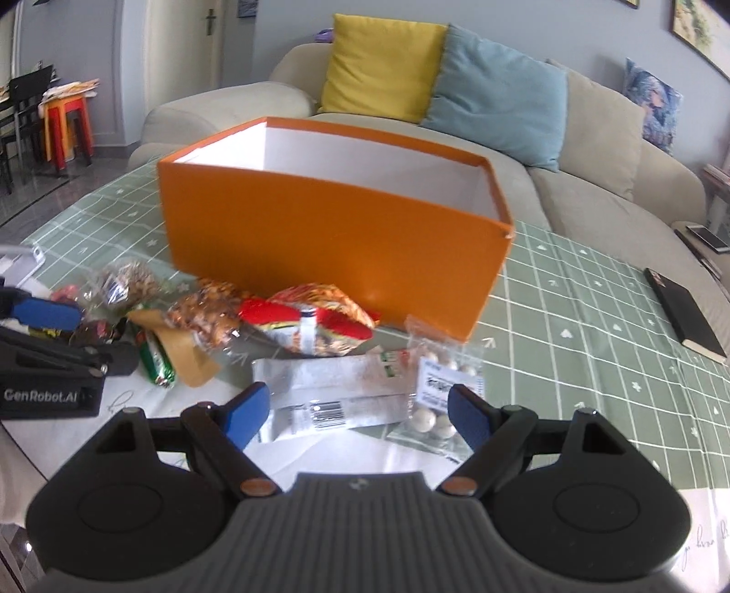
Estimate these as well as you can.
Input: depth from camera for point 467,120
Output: Roughly 34.5 inches.
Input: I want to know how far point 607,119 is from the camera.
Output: It's about 31.6 inches away.
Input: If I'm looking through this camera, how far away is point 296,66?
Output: Roughly 42.5 inches from the viewpoint.
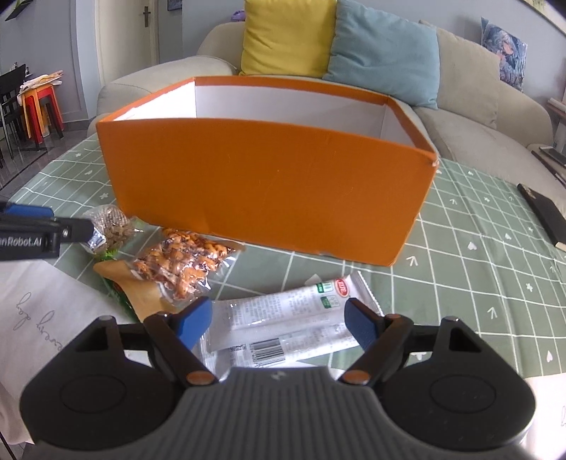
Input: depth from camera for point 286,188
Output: Roughly 7.8 inches.
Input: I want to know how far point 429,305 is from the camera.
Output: It's about 8.1 inches away.
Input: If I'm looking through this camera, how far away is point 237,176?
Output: Roughly 7.9 inches from the viewpoint.
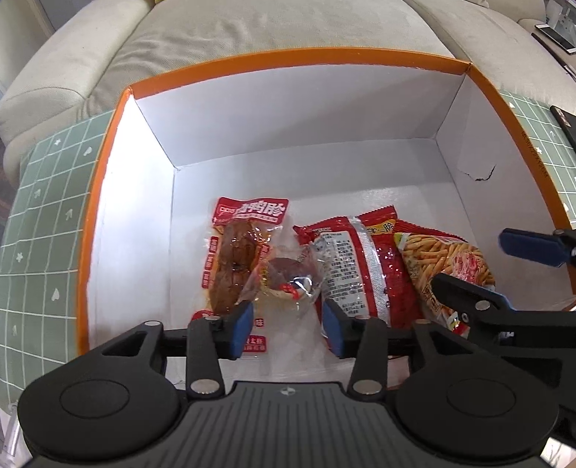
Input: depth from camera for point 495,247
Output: Roughly 7.8 inches.
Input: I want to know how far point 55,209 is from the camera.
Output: It's about 10.2 inches away.
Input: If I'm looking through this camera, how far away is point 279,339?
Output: Roughly 7.9 inches from the viewpoint.
